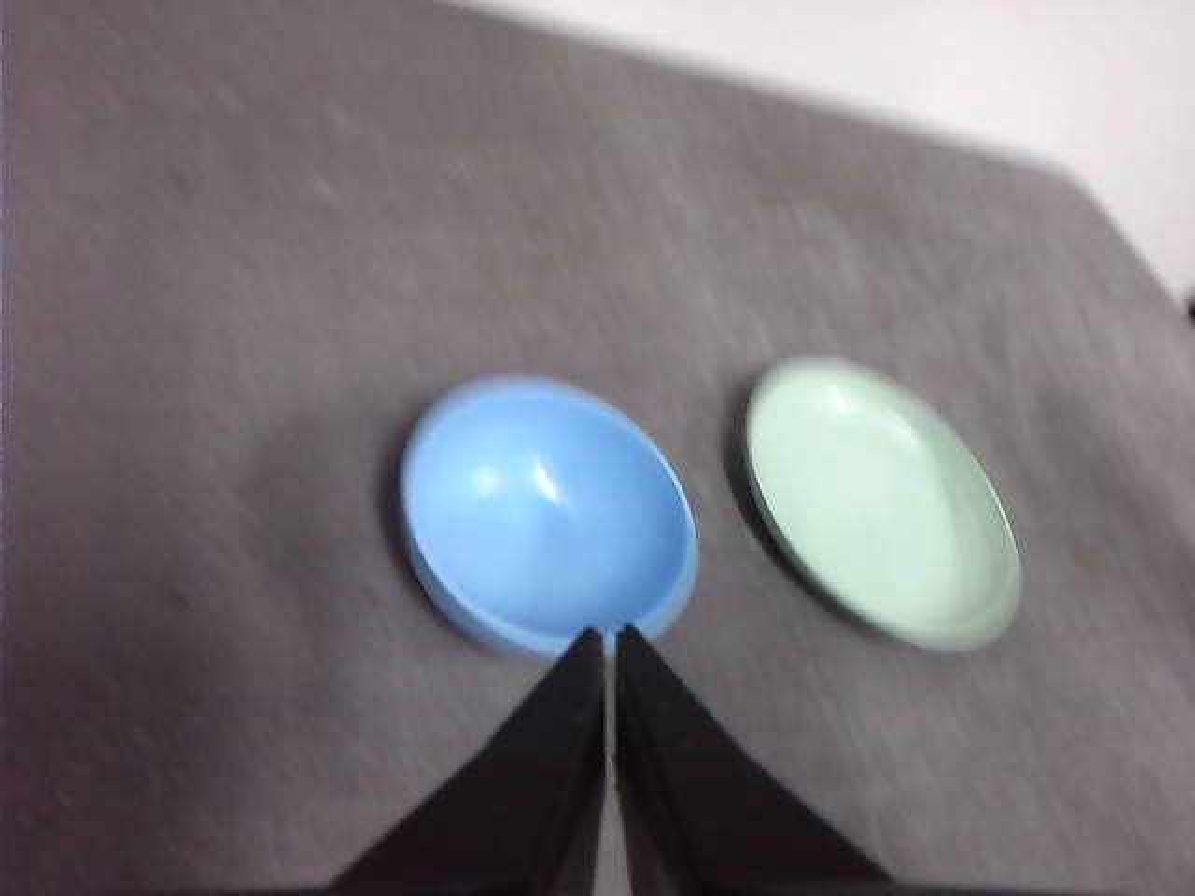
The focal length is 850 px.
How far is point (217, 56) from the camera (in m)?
0.512
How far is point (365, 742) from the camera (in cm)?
33.5
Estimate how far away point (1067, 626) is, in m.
0.573
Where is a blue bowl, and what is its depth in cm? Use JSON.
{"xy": [549, 514], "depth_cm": 41.9}
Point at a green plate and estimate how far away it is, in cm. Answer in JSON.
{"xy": [882, 499], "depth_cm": 55.3}
